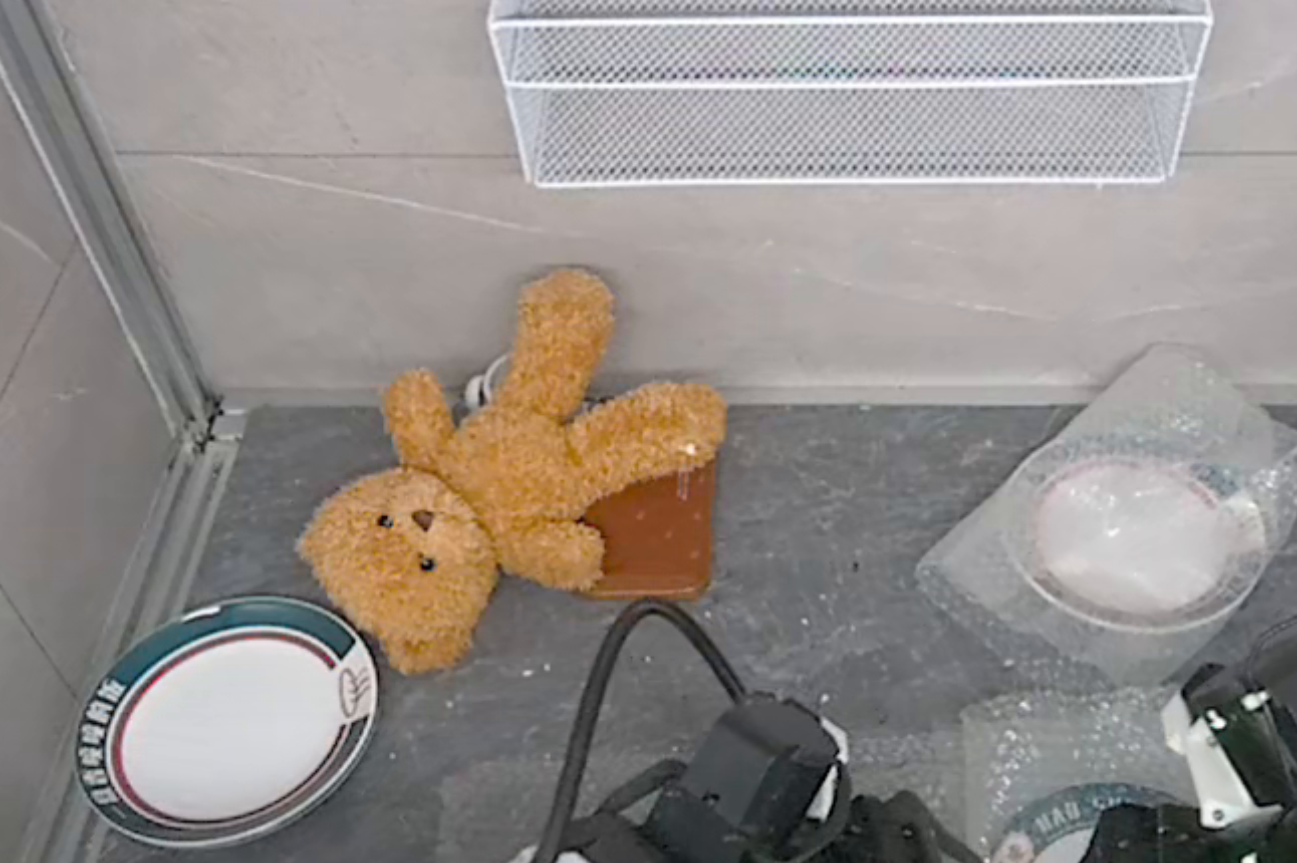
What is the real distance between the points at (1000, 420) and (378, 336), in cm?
52.2
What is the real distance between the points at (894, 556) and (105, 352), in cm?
64.3
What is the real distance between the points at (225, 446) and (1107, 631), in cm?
74.0
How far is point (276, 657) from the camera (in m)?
1.05
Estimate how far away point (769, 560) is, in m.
1.13
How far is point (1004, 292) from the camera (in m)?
1.18
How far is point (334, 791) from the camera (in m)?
0.97
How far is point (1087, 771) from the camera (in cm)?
97.4
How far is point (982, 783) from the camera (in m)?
0.94
